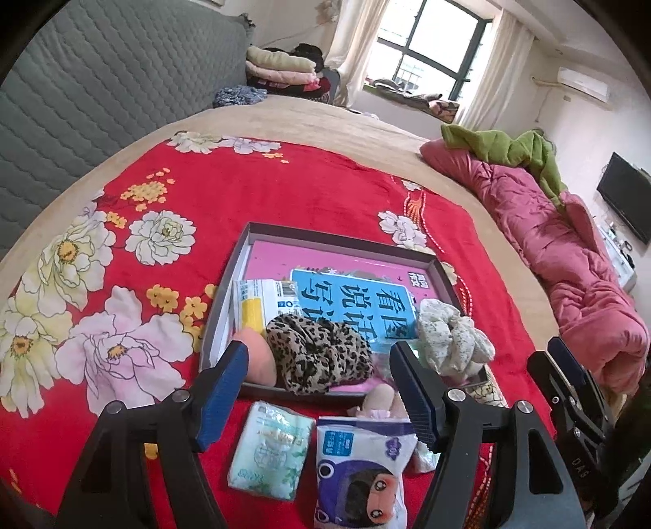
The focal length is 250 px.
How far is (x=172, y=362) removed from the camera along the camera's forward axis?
199mm

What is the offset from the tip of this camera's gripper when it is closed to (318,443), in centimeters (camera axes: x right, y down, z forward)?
(-0.2, 8.8, 2.9)

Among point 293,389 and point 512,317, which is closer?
point 293,389

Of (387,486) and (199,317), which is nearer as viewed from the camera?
(387,486)

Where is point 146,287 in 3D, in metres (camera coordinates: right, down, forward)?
(-0.201, 0.010, 0.239)

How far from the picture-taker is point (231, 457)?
0.517ft

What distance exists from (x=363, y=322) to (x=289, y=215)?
21.6 cm

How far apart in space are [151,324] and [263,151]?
1.527ft

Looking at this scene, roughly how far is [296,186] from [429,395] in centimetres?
45.6

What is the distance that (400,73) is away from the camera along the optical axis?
7.985ft

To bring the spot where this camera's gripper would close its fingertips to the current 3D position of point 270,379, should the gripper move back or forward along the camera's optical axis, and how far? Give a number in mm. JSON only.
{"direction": "forward", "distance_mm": 61}

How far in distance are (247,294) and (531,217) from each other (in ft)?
3.090

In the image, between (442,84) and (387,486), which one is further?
(442,84)

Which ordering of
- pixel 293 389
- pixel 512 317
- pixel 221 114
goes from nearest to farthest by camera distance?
pixel 293 389 → pixel 512 317 → pixel 221 114

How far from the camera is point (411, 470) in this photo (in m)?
0.182

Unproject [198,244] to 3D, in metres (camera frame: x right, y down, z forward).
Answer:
(-0.164, -0.046, 0.307)

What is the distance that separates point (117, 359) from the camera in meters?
0.163

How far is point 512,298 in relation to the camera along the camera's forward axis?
0.445 metres

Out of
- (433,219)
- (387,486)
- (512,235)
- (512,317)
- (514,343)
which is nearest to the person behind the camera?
(387,486)

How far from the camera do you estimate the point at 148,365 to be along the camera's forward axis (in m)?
0.177

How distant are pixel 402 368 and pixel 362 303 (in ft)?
0.705

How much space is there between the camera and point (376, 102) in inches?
87.22

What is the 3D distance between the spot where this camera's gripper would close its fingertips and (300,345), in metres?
0.073

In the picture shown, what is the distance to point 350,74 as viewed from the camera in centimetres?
186.2

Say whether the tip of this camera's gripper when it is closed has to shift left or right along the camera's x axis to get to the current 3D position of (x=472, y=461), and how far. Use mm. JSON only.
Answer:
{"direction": "right", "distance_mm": 41}

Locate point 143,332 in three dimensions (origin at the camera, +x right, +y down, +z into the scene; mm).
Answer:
(-186, 56, 212)

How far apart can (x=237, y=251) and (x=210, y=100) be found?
1107 mm
